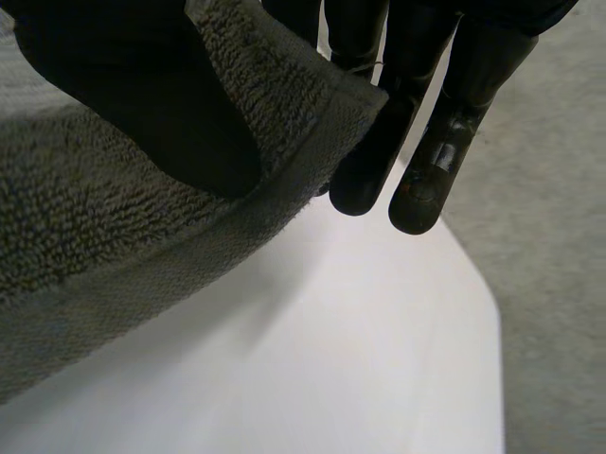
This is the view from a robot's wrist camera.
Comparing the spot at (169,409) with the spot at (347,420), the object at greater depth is the spot at (347,420).
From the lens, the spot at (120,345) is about 14.5 cm away.
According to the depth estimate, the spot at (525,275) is 55.2 cm from the camera.
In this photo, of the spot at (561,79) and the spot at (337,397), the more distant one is the spot at (561,79).
